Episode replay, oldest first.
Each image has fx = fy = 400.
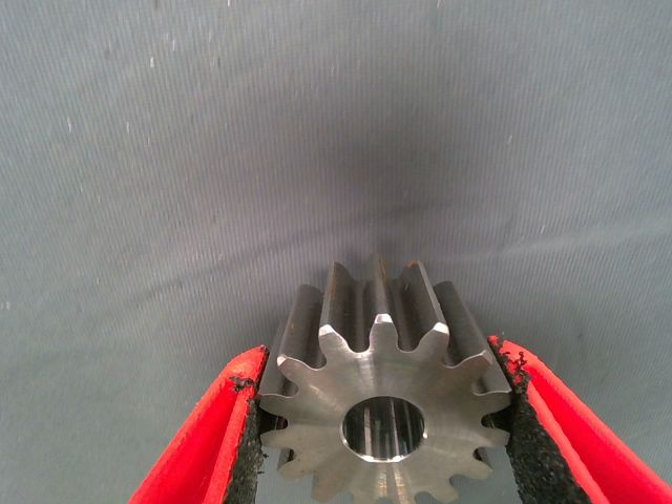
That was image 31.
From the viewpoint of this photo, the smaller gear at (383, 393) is 73mm away.
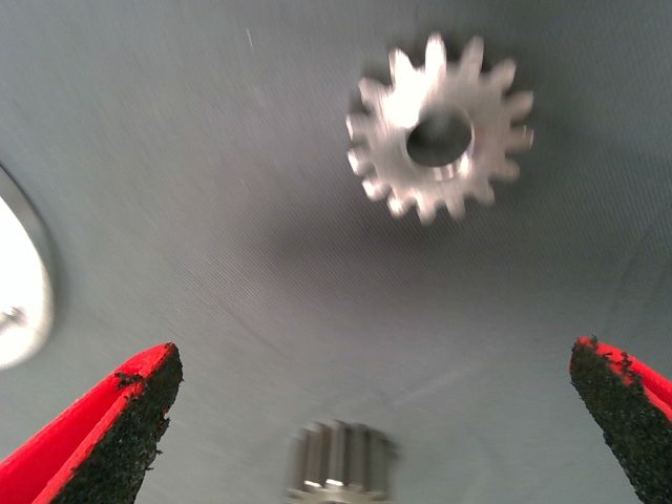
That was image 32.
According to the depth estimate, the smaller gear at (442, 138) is 97mm from the camera.
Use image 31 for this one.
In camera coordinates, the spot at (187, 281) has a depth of 123mm.
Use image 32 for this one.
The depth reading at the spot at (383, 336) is 158mm.
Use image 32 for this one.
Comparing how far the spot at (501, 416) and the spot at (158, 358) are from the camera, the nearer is the spot at (158, 358).
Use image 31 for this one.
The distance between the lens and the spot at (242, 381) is 76mm.
